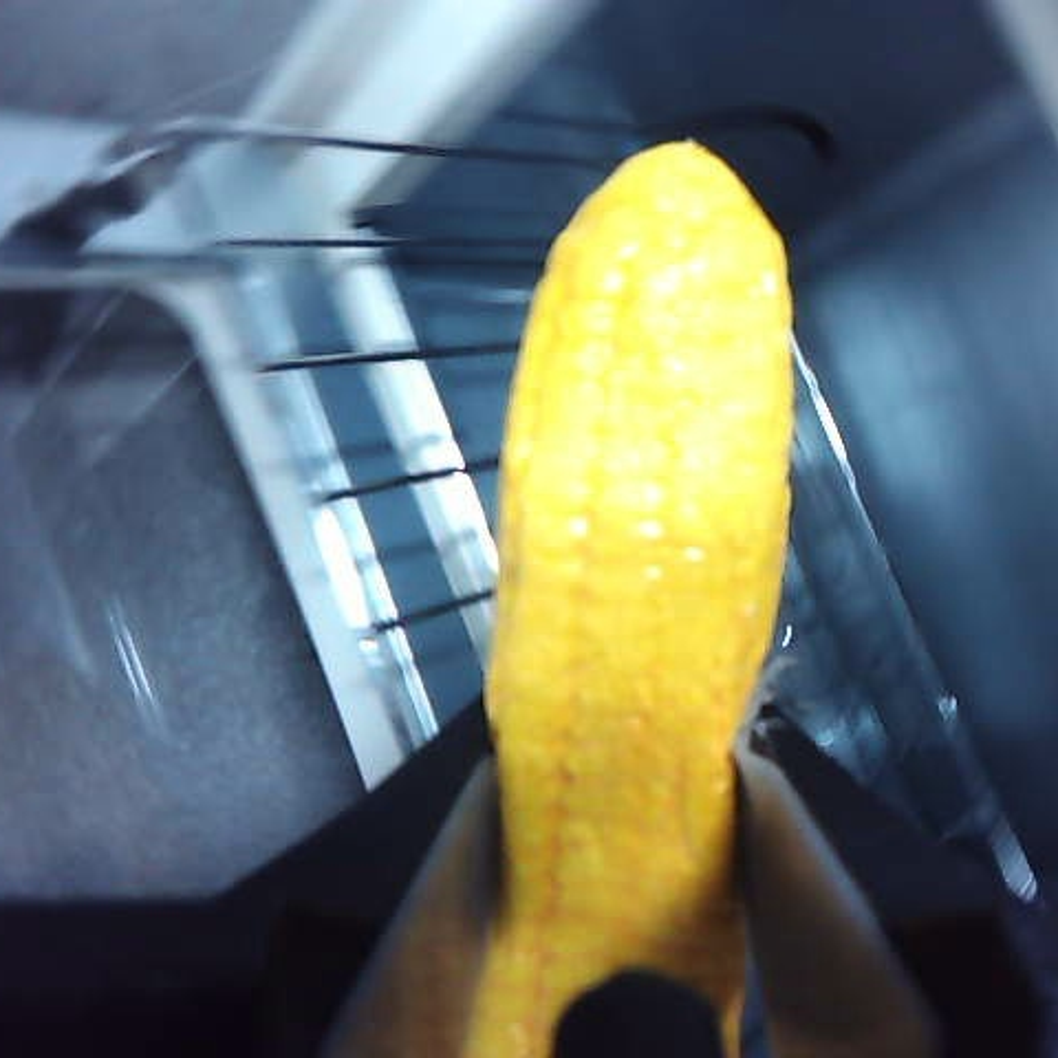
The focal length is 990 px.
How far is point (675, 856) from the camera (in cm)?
10.6
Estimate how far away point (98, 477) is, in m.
0.213
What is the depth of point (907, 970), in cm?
7.4
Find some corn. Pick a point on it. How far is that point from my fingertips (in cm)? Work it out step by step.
Where the fingertips would meet: pixel (620, 717), depth: about 13.4 cm
Corn: pixel (644, 461), depth: about 10.1 cm
Forward = object depth - fingertip depth = 10.1 - 13.4 = -3.3 cm
Right of the fingertips: about 0.2 cm
Down from the fingertips: about -3.2 cm
Straight-line distance = sqrt(forward^2 + right^2 + down^2) = sqrt((-3.3)^2 + 0.2^2 + (-3.2)^2) = 4.6 cm
